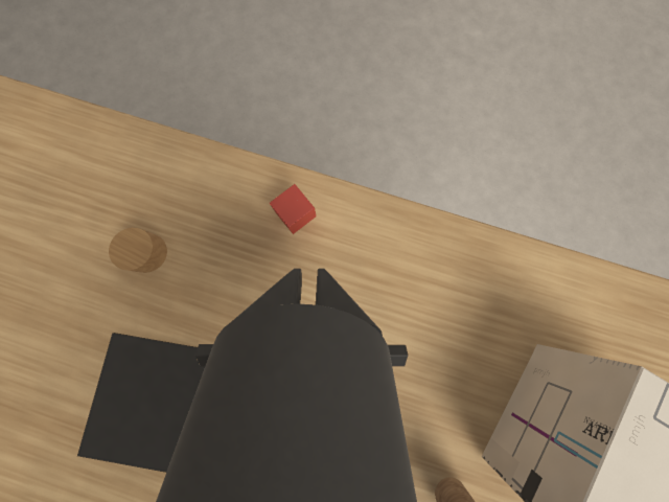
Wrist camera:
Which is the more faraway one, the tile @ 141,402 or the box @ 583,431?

the tile

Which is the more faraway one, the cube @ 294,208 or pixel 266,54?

pixel 266,54

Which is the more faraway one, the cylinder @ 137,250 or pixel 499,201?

pixel 499,201

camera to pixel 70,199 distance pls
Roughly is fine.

approx. 25 centimeters

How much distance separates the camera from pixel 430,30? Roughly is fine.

approx. 136 centimeters

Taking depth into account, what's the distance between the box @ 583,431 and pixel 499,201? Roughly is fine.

approx. 124 centimeters

